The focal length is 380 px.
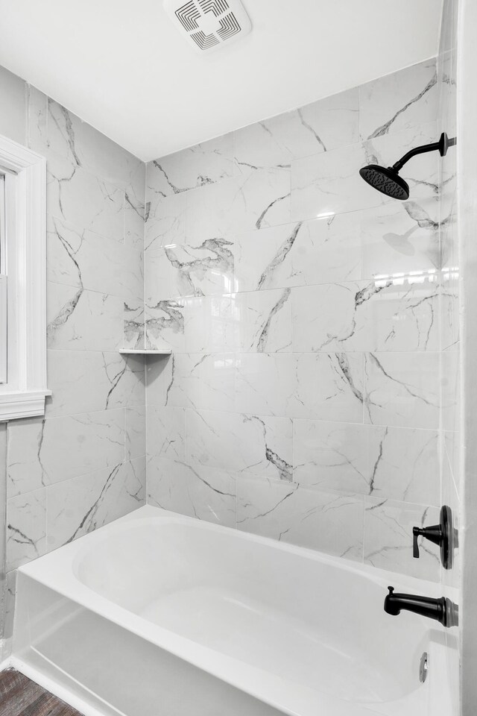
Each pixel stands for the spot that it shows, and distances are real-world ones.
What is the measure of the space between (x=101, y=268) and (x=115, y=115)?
74 cm

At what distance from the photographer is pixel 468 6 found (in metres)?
0.52

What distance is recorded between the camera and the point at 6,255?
1.62 m

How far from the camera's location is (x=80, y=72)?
5.18 feet

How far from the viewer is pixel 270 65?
1536 mm

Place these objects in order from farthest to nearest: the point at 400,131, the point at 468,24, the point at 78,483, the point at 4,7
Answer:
the point at 78,483, the point at 400,131, the point at 4,7, the point at 468,24

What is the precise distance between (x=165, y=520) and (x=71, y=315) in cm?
119

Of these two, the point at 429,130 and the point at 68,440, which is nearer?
the point at 429,130

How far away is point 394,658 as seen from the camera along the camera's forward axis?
140cm

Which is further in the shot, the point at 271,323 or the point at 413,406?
the point at 271,323

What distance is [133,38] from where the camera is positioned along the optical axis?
1.40 metres

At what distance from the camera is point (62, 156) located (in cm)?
179

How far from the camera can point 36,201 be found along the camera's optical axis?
5.45ft

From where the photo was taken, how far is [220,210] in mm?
2000

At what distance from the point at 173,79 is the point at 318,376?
1.42m

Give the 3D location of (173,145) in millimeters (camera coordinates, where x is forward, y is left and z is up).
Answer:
(2111, 362, 1182)

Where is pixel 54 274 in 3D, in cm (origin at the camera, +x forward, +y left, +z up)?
(175, 85, 38)

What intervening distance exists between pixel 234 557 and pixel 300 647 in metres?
0.47

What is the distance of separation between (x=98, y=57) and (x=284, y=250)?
107cm

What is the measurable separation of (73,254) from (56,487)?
1.10 metres

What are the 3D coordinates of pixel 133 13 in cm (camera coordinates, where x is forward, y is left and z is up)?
(130, 36, 118)

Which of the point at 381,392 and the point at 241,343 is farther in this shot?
the point at 241,343

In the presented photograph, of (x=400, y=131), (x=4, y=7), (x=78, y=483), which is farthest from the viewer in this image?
(x=78, y=483)
